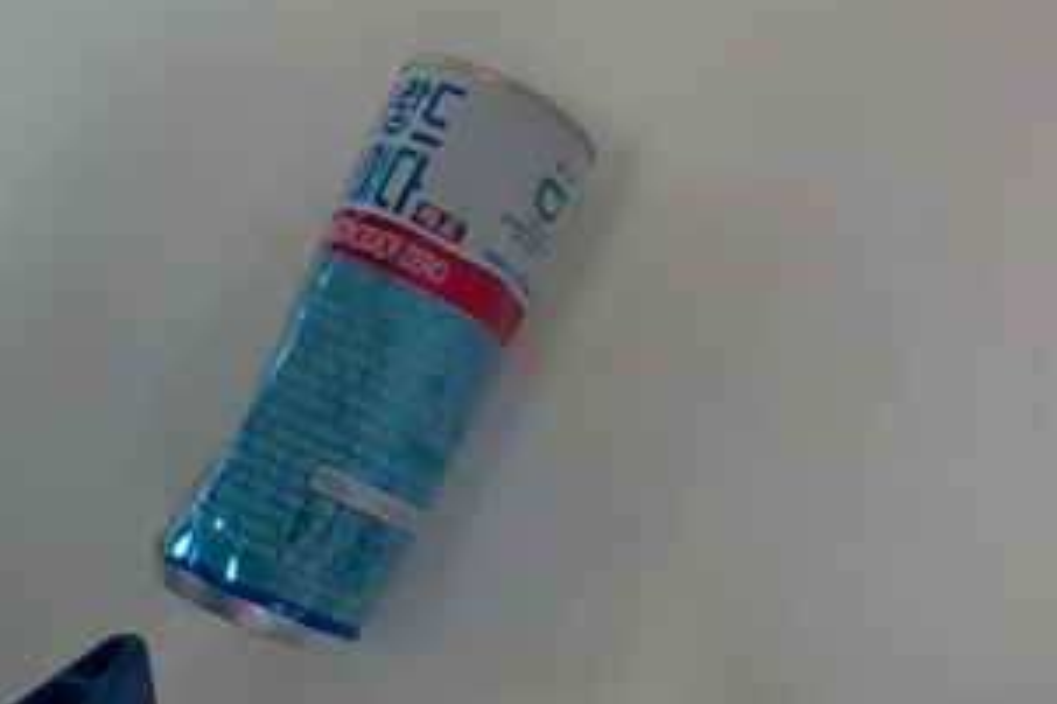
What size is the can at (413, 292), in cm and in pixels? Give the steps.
Actual size: about 13.2 cm
Endpoints: (240, 626), (521, 85)
Apparent size = sqrt((521 - 240)^2 + (626 - 85)^2) = 610 px
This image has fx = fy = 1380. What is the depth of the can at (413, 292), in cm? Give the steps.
Depth = focal length * actual size / apparent size = 1380 * 13.2 / 610 = 29.9 cm
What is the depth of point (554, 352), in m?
0.342
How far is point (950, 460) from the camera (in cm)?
32.1
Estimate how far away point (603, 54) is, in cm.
36.8
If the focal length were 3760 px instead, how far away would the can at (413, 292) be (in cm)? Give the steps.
Depth = focal length * actual size / apparent size = 3760 * 13.2 / 610 = 81.4 cm
